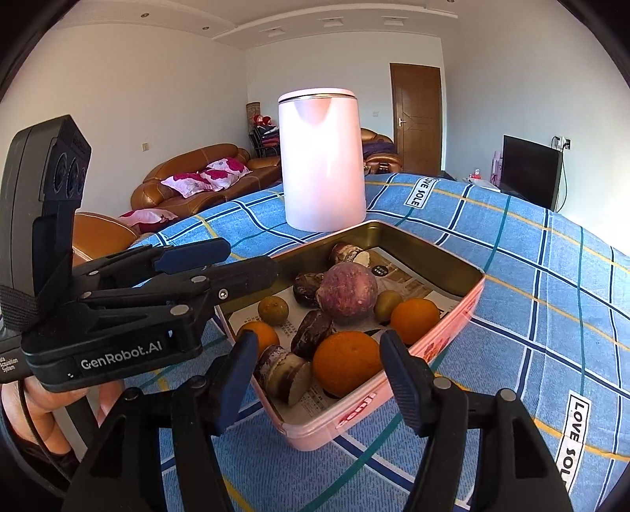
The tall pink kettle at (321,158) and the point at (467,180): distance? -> About 219.5 cm.
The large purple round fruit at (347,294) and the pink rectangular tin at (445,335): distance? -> About 8.1 cm.
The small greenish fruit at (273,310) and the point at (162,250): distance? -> About 10.4 cm.
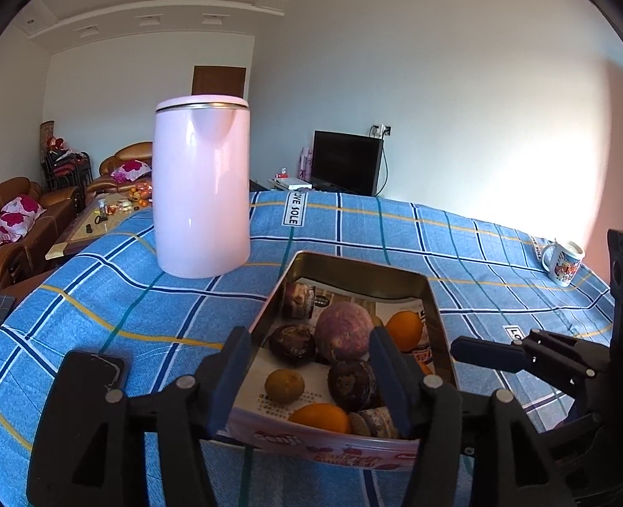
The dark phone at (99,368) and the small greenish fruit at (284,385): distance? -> About 15.6 cm.
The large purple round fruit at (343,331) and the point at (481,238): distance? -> About 45.8 cm.
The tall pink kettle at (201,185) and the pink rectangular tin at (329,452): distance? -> About 27.3 cm.
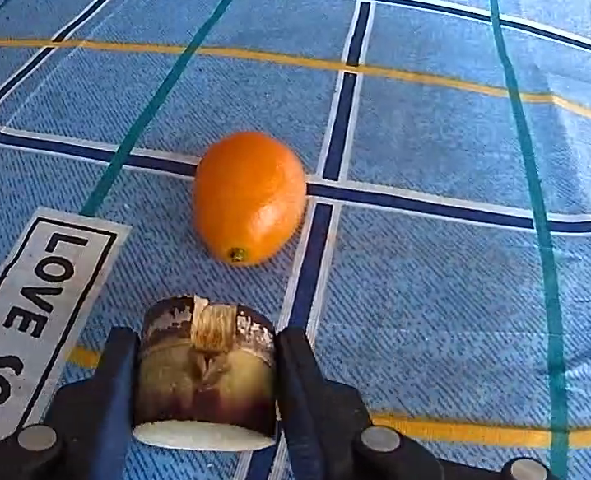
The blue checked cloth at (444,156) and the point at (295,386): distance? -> About 12.4 cm.
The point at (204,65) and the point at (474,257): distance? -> About 14.6 cm.
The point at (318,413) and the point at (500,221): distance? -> About 11.0 cm.
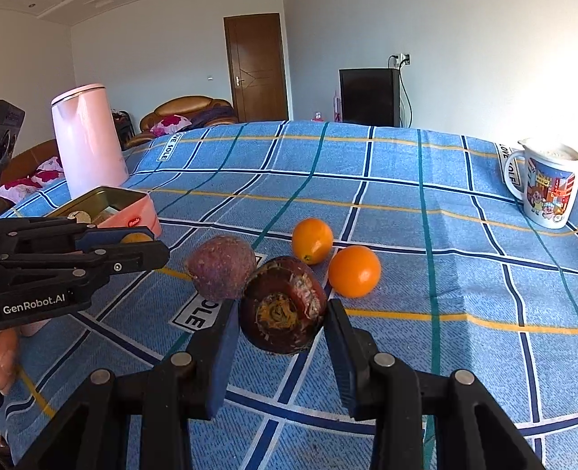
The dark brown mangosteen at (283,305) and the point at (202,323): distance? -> About 9.6 cm.
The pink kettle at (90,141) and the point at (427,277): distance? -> About 55.1 cm.
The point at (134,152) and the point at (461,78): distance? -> About 141.5 cm.
